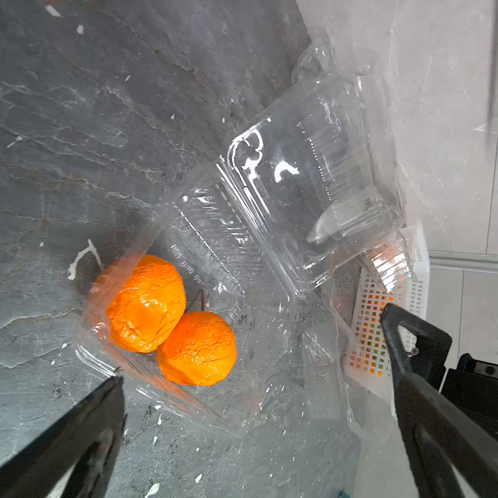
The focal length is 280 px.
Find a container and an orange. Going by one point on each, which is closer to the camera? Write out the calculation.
Container: pixel (198, 234), depth: about 25.0 cm
Orange: pixel (196, 357), depth: about 18.7 cm
Depths: 18.7 < 25.0
Closer: orange
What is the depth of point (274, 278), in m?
0.348
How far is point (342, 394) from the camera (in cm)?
55.1
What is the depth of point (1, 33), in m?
0.143
